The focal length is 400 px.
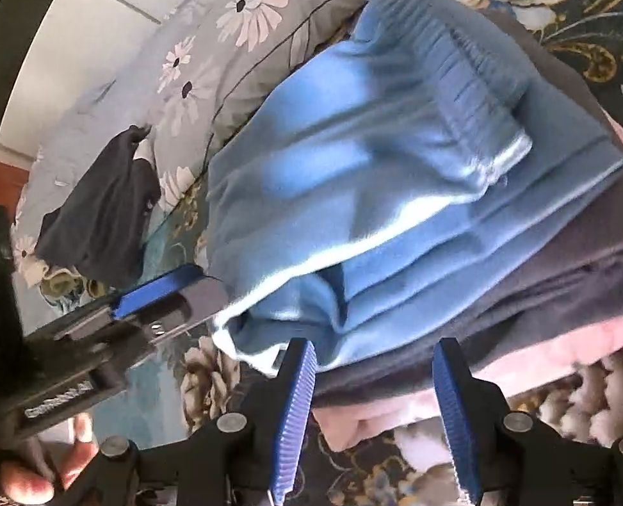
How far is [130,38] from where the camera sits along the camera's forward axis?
1.530m

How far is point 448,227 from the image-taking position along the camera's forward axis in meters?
0.167

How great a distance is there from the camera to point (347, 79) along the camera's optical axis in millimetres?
187

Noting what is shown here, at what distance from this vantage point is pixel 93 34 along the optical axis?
4.735ft

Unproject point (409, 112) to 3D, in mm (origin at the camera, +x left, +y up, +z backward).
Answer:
(-42, 63, -164)

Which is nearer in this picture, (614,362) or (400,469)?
(614,362)

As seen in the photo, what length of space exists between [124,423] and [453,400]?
79.6cm

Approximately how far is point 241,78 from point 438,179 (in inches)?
18.08

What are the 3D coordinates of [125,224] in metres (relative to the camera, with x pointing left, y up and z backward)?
(0.365, 0.053, -0.707)

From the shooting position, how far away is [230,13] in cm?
72.6

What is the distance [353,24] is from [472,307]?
1.430 ft

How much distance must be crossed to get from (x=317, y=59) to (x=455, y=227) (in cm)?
11.5

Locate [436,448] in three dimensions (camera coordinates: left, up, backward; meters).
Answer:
(-0.088, -0.146, -0.256)

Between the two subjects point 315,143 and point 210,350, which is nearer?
point 315,143

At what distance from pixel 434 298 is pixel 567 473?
12.2 centimetres

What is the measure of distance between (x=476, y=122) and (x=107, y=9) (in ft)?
6.311

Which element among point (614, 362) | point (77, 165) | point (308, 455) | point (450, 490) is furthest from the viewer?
point (77, 165)

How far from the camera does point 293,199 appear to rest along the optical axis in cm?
19.7

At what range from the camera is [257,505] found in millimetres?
70

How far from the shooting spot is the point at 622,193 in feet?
0.411

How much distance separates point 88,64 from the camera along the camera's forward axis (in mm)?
1552

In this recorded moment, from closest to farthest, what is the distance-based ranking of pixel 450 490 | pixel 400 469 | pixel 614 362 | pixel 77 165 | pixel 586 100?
pixel 586 100 < pixel 614 362 < pixel 450 490 < pixel 400 469 < pixel 77 165

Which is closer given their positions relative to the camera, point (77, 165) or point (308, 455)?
point (308, 455)
